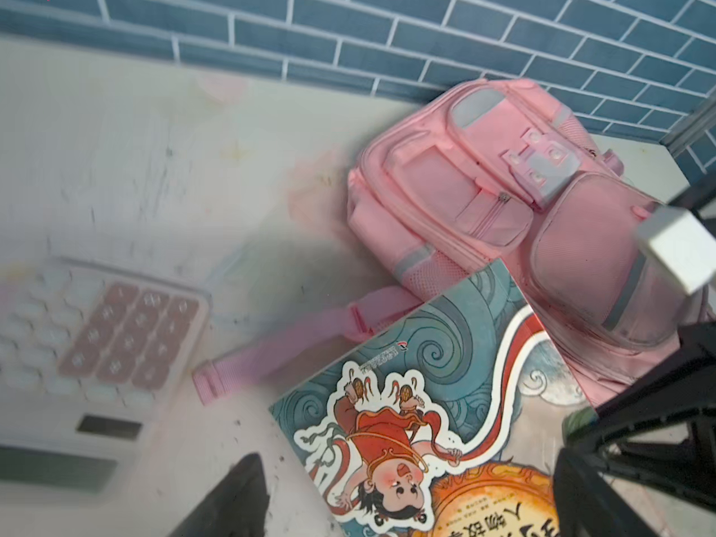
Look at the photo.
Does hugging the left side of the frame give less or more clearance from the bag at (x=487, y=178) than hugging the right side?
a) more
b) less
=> a)
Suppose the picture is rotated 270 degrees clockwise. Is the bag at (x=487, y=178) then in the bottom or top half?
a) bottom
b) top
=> b)
